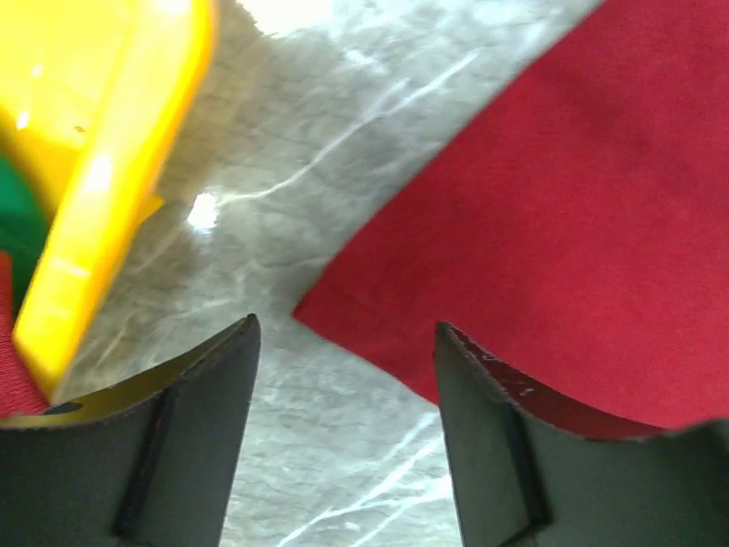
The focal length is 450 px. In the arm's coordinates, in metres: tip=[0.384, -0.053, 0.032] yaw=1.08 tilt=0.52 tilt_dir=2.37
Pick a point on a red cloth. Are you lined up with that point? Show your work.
Red cloth: pixel (563, 233)
Spot straight below the gripper: (339, 303)
Gap right in the picture ~ 0.084 m
Gap up in the picture ~ 0.025 m
Picture right, in the arm's axes = (cos(yaw), sin(yaw)) = (cos(1.08), sin(1.08)) = (0.471, 0.882)
Picture up, in the arm's axes = (-sin(yaw), cos(yaw)) = (-0.882, 0.471)
Move = gap right * picture right + gap up * picture up = 0.084 * (0.471, 0.882) + 0.025 * (-0.882, 0.471) = (0.018, 0.086) m
New position = tip + move = (0.384, -0.053) + (0.018, 0.086) = (0.402, 0.033) m
Length of the move = sqrt(0.018**2 + 0.086**2) = 0.088 m
Lined up (within 0.02 m)? 0.088 >= 0.02, so no
